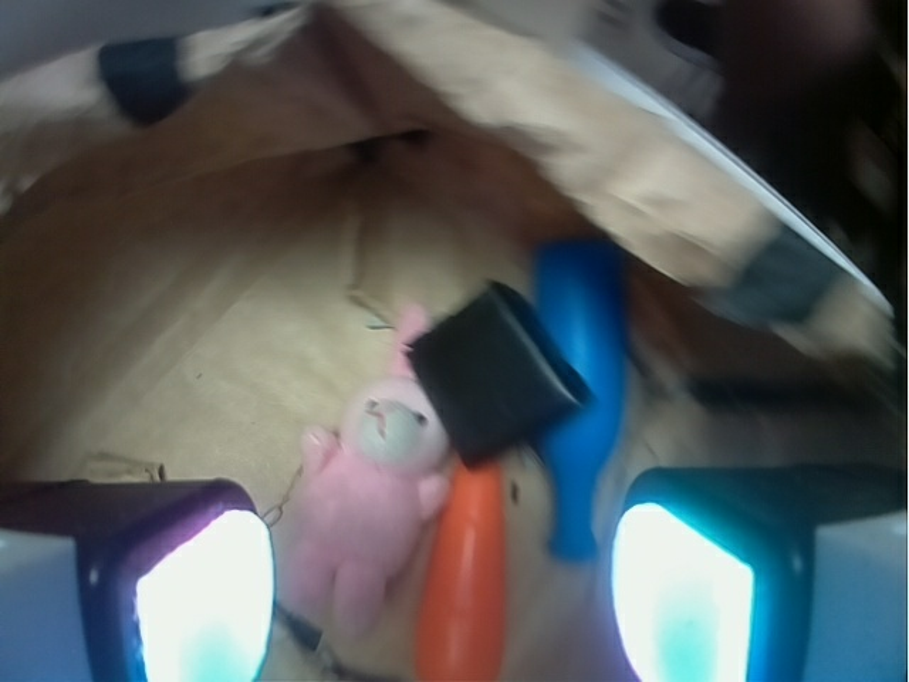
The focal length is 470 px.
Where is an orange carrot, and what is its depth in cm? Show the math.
Pixel: (462, 583)
Edges: (426, 572), (504, 572)
Span in the image = 504 - 426 = 78 px
True span ≈ 2.6 cm
Distance = focal length × true span / span in the image = 470 × 2.6 / 78 = 15.7 cm
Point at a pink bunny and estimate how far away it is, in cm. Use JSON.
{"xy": [372, 499], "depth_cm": 14.3}
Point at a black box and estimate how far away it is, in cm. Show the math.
Pixel: (496, 372)
Edges: (449, 315), (537, 439)
Span in the image = √((537 - 449)² + (439 - 315)²) = 152 px
True span ≈ 4.8 cm
Distance = focal length × true span / span in the image = 470 × 4.8 / 152 = 14.8 cm
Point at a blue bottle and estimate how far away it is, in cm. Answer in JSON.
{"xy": [591, 327], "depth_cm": 15.8}
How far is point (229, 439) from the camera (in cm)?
16.7
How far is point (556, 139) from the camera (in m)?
0.088
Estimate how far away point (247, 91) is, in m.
0.098
